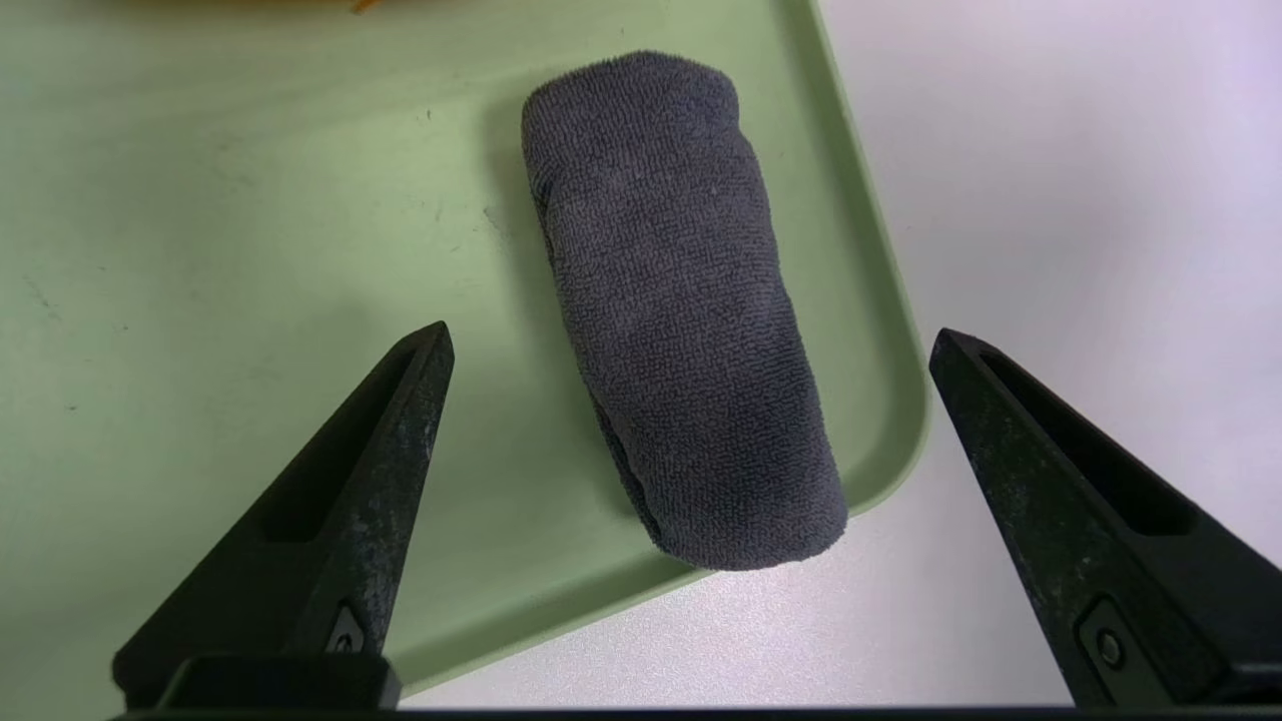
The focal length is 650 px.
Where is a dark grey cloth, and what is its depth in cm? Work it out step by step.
Position in the image: (647, 188)
Edge pixels: (614, 59), (744, 569)
Span in pixels = √((744 - 614)² + (569 - 59)²) = 526 px
Actual span ≈ 12.3 cm
Distance = focal length · actual span / span in pixels = 650 · 12.3 / 526 = 15.2 cm
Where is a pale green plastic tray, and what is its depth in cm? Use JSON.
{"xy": [264, 198], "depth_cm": 16.9}
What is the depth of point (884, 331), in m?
0.202
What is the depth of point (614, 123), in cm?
14.5
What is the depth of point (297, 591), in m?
0.068
